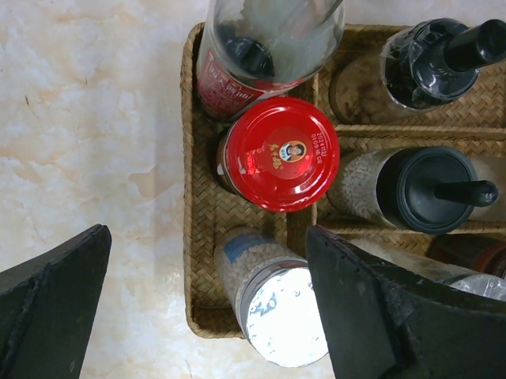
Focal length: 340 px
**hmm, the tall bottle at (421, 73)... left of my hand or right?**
Right

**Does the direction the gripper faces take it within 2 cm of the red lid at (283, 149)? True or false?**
False

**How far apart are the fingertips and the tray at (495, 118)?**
Around 37.5 cm

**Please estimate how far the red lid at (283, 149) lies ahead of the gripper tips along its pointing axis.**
Around 6.1 cm

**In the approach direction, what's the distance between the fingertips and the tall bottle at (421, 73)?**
Around 12.5 cm

